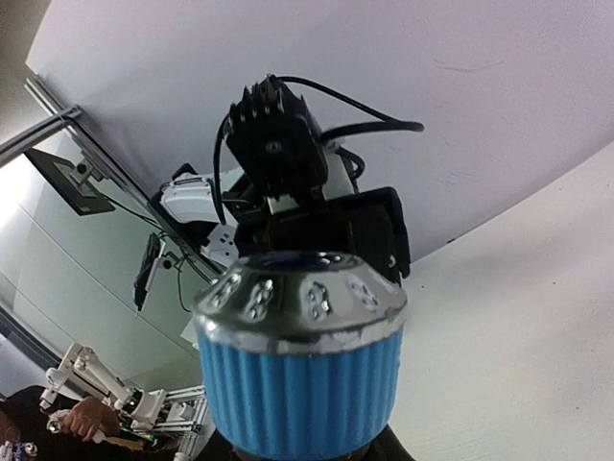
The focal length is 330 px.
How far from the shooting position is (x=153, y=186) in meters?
0.707

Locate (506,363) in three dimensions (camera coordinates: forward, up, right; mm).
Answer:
(369, -181, 282)

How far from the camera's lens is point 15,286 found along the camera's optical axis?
6.549 ft

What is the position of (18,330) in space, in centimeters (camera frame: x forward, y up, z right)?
(252.5, -106.1, -299.8)

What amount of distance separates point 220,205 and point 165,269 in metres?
0.647

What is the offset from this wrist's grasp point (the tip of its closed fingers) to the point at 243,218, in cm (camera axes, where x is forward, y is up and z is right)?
(21.5, 6.3, -5.6)

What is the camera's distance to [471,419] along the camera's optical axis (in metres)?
0.348

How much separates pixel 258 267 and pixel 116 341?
2.445 m

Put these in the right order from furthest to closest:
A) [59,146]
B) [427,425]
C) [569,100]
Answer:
[59,146] > [569,100] > [427,425]

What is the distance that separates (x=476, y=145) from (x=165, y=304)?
1575 millimetres

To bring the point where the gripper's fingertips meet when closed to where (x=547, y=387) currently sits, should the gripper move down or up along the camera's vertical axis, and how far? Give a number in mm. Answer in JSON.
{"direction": "down", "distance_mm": 143}

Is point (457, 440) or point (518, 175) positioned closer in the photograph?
point (457, 440)

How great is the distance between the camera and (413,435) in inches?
15.40

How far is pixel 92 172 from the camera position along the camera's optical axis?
68.0 cm

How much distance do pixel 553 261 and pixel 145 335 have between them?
206.4 centimetres

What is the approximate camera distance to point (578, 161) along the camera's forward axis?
0.485m

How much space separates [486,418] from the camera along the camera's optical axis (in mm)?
333

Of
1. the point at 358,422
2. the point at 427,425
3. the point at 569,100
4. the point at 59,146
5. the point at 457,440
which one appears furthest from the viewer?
the point at 59,146

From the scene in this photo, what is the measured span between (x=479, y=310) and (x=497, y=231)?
172 mm

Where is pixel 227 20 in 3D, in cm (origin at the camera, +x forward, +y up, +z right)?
(47.8, 35.9, -12.3)

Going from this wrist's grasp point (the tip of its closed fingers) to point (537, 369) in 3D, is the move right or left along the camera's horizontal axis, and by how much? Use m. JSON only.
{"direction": "right", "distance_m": 0.306}

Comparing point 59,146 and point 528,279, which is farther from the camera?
point 59,146

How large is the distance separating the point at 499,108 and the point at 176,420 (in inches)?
43.29

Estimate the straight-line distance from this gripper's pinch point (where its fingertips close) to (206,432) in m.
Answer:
0.793

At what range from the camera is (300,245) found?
0.181m

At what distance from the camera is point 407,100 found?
512 mm

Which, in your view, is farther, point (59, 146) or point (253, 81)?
point (59, 146)
